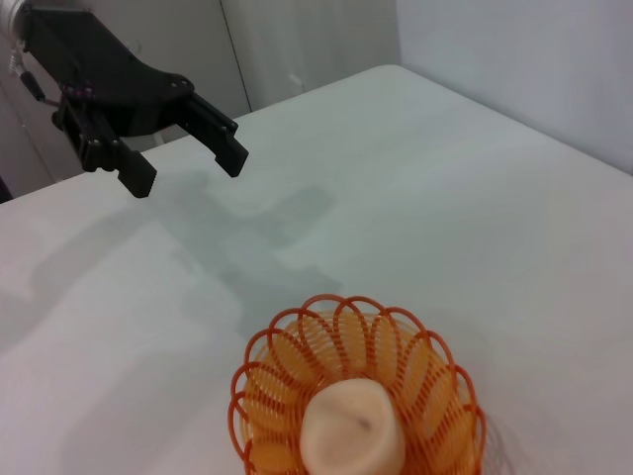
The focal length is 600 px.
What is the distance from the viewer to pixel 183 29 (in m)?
1.705

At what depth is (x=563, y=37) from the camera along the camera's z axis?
56.3 cm

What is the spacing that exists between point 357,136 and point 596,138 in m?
0.256

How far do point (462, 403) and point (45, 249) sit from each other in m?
0.455

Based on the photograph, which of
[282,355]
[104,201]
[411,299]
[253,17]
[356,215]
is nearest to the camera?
[282,355]

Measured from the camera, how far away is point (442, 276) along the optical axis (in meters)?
0.490

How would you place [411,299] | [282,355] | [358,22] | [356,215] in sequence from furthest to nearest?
[358,22], [356,215], [411,299], [282,355]

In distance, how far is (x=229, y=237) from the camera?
581 mm

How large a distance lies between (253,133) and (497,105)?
0.295 metres

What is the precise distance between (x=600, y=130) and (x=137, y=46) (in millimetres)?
1407

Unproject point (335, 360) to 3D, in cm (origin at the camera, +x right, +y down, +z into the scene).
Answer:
(0.9, 8.1, 40.2)

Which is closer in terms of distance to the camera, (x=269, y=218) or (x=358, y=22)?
(x=269, y=218)

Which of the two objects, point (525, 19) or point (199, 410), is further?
point (525, 19)

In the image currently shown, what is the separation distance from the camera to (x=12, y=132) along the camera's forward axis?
1594 millimetres

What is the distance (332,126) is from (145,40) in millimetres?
1131

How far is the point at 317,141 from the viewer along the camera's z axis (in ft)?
2.336

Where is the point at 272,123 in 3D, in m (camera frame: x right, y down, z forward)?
(-0.065, -0.149, 0.769)

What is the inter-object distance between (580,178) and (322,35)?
2.630ft

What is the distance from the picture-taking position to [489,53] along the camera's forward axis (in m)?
0.669

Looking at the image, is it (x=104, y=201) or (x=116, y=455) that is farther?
(x=104, y=201)

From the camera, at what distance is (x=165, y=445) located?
40.0cm

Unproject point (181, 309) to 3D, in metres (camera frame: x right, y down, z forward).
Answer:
(-0.120, 0.059, 0.507)

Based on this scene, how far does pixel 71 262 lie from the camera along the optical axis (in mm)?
588
